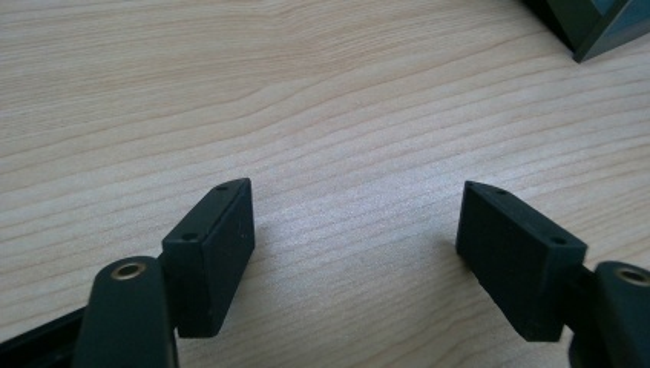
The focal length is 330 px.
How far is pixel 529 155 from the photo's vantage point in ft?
0.410

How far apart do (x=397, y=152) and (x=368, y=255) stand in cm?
4.2

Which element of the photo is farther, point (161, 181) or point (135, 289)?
point (161, 181)

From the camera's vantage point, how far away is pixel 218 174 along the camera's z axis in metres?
0.120

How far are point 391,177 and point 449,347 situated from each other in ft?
0.186

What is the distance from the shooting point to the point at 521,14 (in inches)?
6.56

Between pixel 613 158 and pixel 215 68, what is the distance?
0.538ft

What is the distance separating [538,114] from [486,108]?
0.021 metres

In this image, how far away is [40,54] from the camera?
5.89 inches

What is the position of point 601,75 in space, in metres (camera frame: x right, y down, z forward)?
(0.122, -0.048, 0.145)

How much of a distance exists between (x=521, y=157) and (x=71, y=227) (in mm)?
161

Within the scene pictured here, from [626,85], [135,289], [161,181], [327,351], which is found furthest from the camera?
[626,85]

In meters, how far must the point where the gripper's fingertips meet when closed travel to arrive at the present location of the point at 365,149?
0.025

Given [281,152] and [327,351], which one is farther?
[281,152]

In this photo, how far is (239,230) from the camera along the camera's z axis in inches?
3.26

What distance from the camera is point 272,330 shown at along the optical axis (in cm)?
9.5

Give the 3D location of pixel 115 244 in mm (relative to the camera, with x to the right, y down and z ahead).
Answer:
(-68, 20, 107)

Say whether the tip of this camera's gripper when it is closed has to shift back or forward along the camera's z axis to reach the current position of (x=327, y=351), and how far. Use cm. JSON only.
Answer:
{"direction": "back", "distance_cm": 2.1}

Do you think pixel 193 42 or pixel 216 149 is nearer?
pixel 216 149

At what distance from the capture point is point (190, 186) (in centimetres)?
11.8

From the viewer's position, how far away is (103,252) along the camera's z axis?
0.106 meters

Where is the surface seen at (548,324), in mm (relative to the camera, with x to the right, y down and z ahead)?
(42, 26, 62)

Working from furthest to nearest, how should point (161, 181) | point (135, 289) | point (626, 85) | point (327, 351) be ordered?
point (626, 85)
point (161, 181)
point (327, 351)
point (135, 289)

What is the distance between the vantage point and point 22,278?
0.101 meters

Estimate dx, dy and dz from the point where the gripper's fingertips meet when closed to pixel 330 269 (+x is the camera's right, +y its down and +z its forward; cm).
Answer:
(-0.8, 1.9, -0.9)

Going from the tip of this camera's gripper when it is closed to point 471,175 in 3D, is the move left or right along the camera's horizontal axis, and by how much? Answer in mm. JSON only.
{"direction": "right", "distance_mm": 44}

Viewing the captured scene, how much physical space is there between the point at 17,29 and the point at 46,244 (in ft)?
0.391
